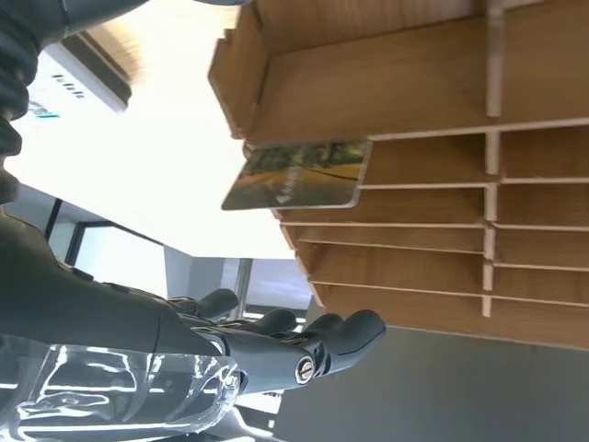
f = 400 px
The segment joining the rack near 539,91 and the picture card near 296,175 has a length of 8.5 cm.
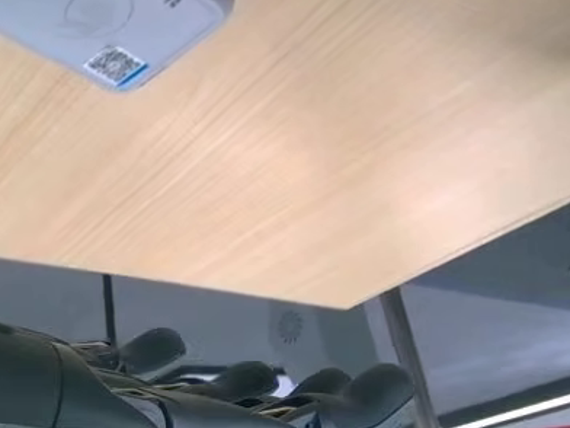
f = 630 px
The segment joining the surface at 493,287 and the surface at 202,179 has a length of 330.7 cm.
